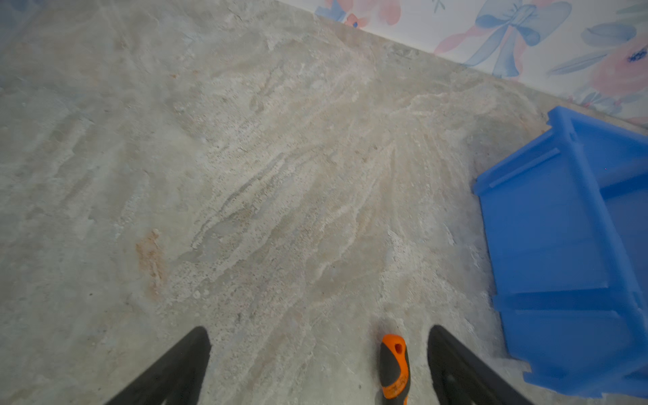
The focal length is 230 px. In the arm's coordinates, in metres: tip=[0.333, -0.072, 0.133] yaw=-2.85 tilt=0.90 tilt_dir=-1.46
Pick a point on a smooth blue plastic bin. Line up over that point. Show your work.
Smooth blue plastic bin: at (563, 196)
Where the gripper would land: (287, 325)
Gap right in the image ≈ 0.237 m
Gap up in the image ≈ 0.099 m
Image right, in the arm's axes = (cos(yaw), sin(yaw)) = (cos(-2.85), sin(-2.85)) = (-0.958, -0.287)
Image up, in the arm's axes = (-sin(yaw), cos(yaw)) = (0.287, -0.958)
Move = gap right × image right + gap up × image up = 0.237 × (-0.958, -0.287) + 0.099 × (0.287, -0.958) = (-0.199, -0.163) m
Target = tip + move = (0.333, -0.072) + (-0.199, -0.163) = (0.134, -0.235) m
Length of the move = √((-0.199)² + (-0.163)²) = 0.257 m
Lined up already (within 0.02 m)? 0.257 ≥ 0.02, so no
